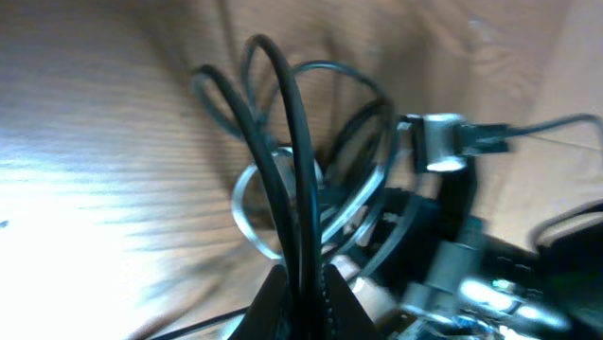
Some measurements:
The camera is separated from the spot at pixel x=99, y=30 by 12.3 cm.
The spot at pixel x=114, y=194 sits 14.6 cm from the camera.
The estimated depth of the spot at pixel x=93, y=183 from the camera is 13.9 cm.
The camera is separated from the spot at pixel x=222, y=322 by 22.5 cm.
